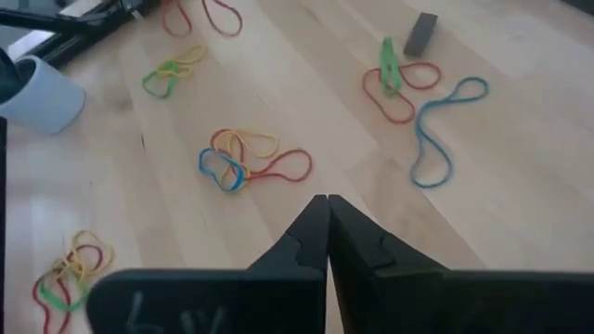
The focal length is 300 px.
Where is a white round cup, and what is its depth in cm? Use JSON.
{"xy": [44, 107], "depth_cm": 42.9}
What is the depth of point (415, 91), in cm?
31.4
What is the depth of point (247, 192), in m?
0.32
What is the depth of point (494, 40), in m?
0.31
